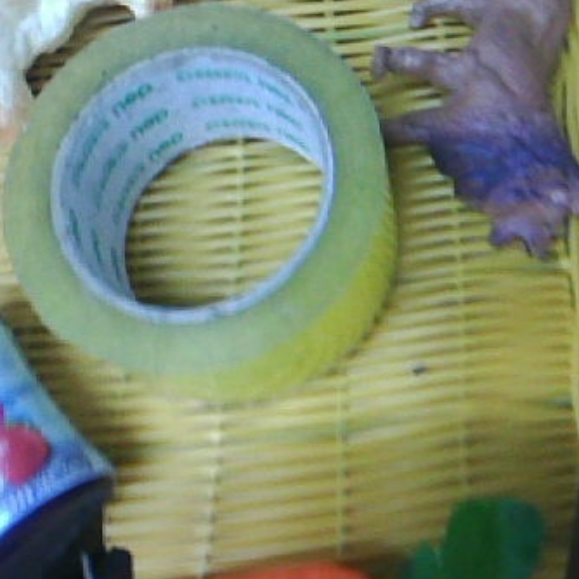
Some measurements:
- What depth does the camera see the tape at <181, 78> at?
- 26 centimeters
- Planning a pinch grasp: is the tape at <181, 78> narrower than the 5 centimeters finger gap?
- No
